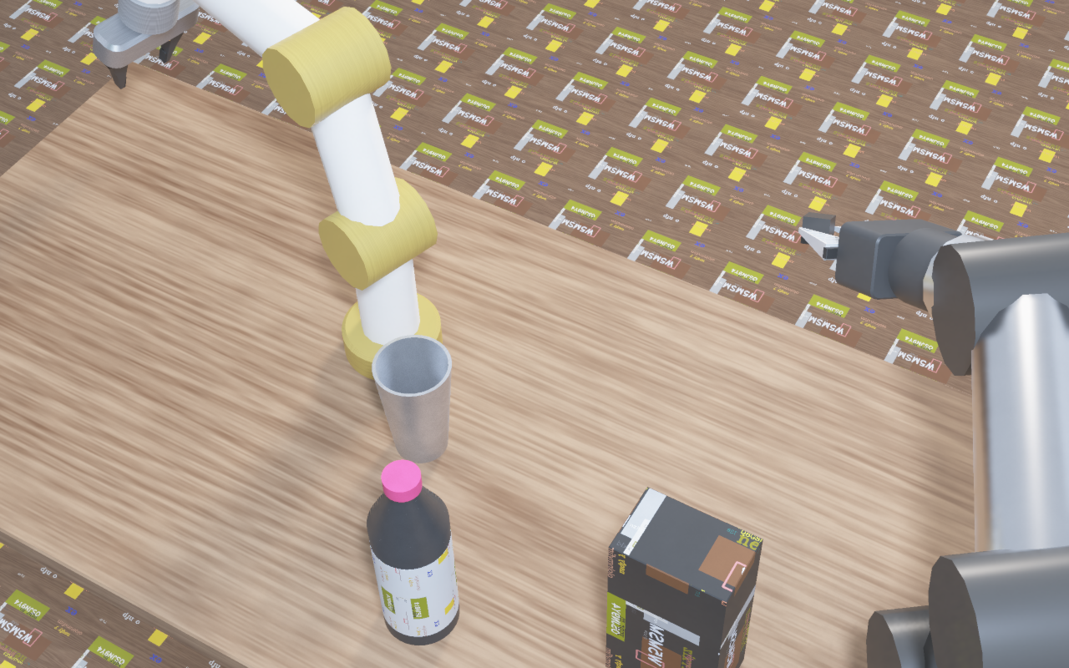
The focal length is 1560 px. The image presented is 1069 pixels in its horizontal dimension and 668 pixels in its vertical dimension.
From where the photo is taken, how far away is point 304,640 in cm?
131.1

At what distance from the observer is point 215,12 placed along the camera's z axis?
4.498 feet

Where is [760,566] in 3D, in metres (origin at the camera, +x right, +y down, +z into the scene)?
(0.195, 0.201, 1.348)

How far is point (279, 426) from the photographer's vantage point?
145.9 cm

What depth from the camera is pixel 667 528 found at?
115.8 cm

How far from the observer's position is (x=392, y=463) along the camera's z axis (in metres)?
1.182

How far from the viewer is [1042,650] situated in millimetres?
892

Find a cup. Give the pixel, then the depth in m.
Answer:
[420,411], 1.356 m

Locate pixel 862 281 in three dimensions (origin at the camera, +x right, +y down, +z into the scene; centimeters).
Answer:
(26.7, -4.3, 127.0)

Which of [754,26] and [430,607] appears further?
[754,26]

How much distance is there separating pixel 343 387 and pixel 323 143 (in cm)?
27.4

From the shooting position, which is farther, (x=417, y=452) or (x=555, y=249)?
(x=555, y=249)

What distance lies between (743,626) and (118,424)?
2.042 feet

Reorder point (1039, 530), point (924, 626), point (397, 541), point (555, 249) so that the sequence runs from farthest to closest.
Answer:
point (555, 249) > point (397, 541) > point (924, 626) > point (1039, 530)

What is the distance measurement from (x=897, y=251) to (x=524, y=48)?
6.959 ft

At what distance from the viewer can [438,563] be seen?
48.22 inches

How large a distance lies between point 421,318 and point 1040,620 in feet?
2.436

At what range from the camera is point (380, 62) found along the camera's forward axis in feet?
4.209
